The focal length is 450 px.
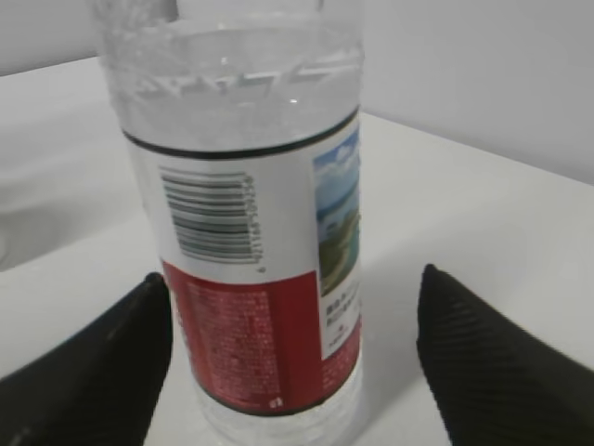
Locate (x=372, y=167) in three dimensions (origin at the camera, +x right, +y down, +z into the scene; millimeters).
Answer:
(57, -30, 355)

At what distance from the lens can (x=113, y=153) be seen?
415mm

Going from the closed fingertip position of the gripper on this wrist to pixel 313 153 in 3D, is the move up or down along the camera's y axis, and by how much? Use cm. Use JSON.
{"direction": "up", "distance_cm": 3.7}

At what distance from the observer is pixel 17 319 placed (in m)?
0.236

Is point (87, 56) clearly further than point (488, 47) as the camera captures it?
Yes

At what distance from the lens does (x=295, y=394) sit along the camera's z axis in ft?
0.450

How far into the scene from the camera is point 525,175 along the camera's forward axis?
1.070 ft

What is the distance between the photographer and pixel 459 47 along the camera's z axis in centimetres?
36.2

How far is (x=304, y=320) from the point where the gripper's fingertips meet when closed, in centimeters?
0.6

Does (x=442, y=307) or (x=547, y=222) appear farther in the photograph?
(x=547, y=222)

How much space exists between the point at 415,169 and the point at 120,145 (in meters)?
0.273

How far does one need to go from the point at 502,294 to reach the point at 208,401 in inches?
5.95

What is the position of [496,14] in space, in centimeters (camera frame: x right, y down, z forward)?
(14.1, -13.8, 33.0)

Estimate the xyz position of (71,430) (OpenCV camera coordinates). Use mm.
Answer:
(-34, 33, 68)

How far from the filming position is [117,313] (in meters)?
0.094

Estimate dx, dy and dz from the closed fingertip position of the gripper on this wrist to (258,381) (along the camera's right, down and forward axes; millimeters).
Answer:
(-11, 26, 12)

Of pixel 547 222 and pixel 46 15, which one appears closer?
pixel 547 222

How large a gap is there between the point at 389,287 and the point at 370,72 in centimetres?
26.8

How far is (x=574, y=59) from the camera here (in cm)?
30.3

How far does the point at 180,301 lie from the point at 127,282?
14.2 centimetres

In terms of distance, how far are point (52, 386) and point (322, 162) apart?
0.066 meters

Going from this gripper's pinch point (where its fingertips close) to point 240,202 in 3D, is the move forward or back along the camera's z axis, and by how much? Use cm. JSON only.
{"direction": "back", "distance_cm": 2.0}

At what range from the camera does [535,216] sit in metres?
0.281

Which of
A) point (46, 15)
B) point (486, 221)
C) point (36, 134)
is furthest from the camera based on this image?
point (46, 15)

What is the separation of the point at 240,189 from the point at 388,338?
0.135 m

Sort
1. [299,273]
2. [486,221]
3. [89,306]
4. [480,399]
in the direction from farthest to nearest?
[486,221]
[89,306]
[299,273]
[480,399]

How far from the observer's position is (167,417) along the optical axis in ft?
0.592
